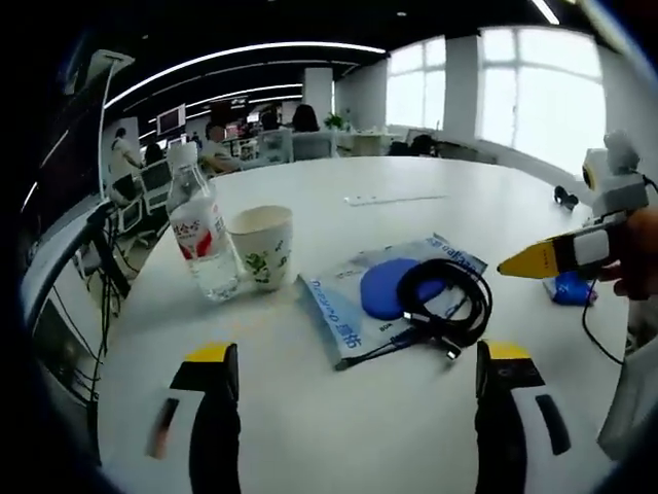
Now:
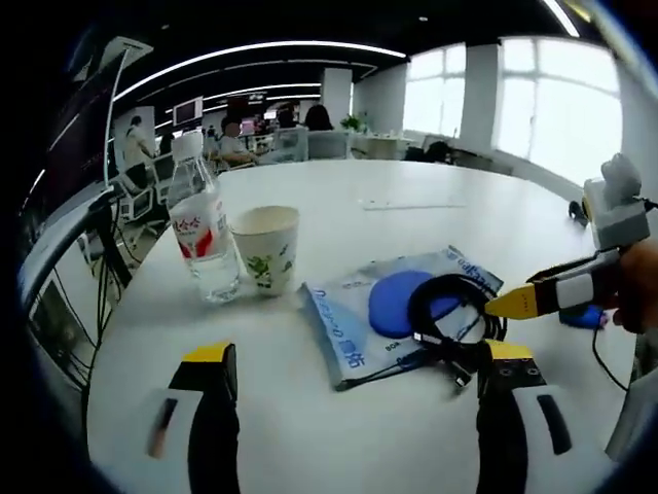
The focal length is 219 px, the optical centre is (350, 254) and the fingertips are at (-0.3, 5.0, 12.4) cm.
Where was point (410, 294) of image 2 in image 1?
[399, 280]
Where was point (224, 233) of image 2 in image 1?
[222, 233]
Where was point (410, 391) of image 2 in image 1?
[405, 367]
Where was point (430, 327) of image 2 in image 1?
[419, 308]
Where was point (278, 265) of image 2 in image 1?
[274, 260]
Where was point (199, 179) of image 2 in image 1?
[196, 184]
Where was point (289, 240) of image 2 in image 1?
[283, 236]
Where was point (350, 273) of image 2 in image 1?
[341, 263]
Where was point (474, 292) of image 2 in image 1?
[459, 276]
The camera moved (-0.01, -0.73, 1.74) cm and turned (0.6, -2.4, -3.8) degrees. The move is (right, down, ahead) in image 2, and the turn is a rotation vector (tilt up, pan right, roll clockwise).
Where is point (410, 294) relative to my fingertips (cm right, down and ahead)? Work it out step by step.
Same point in image 1: (399, 280)
Lens distortion: small
Corrected for the turn = (399, 280) rotated by (-0.6, 2.4, 3.8) degrees = (407, 286)
Disparity in y = 286 - 294 = -8 px, too small to triangulate
Estimated depth ~ 22.0 cm
Right of the camera ~ 6.3 cm
Down from the camera ~ 4.2 cm
Offset = (right, down, depth) - fingertips = (6.3, 4.2, 22.0) - (-0.3, 5.0, 12.4) = (6.6, -0.8, 9.6) cm
Would closing now pinch that exact spot? no
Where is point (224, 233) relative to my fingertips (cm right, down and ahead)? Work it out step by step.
Same point in image 1: (222, 233)
Lens distortion: too large to triangulate
Estimated depth ~ 18.2 cm
Right of the camera ~ -12.0 cm
Down from the camera ~ -2.0 cm
Offset = (right, down, depth) - fingertips = (-12.0, -2.0, 18.2) - (-0.3, 5.0, 12.4) = (-11.7, -7.0, 5.8) cm
Would closing now pinch that exact spot? no
